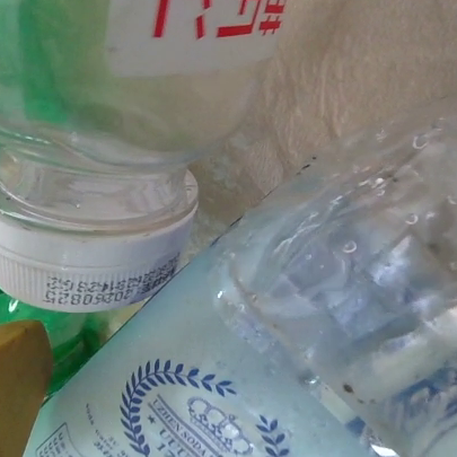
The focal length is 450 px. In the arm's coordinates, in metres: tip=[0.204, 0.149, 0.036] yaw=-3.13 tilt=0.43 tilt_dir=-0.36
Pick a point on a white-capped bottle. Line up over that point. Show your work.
White-capped bottle: at (94, 220)
Going straight down, the gripper lands at: (274, 343)
Offset right in the picture ≈ -0.022 m
Offset up in the picture ≈ 0.033 m
Picture right, in the arm's axes = (cos(yaw), sin(yaw)) = (cos(-3.13), sin(-3.13)) = (-1.000, -0.012)
Picture up, in the arm's axes = (-sin(yaw), cos(yaw)) = (0.012, -1.000)
Move = offset right * picture right + offset up * picture up = -0.022 * (-1.000, -0.012) + 0.033 * (0.012, -1.000) = (0.022, -0.033) m
New position = tip + move = (0.204, 0.149) + (0.022, -0.033) = (0.226, 0.116) m
Distance to move = sqrt(0.022^2 + (-0.033)^2) = 0.040 m
Already lined up (within 0.02 m)? 0.040 >= 0.02, so no
